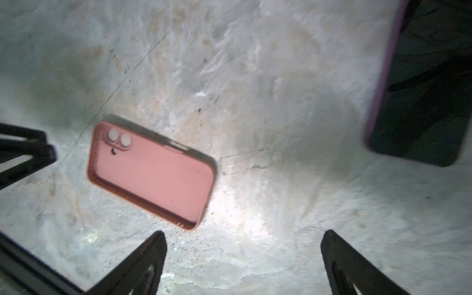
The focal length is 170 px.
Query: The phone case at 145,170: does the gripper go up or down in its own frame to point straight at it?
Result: Down
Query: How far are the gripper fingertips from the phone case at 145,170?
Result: Approximately 151 millimetres
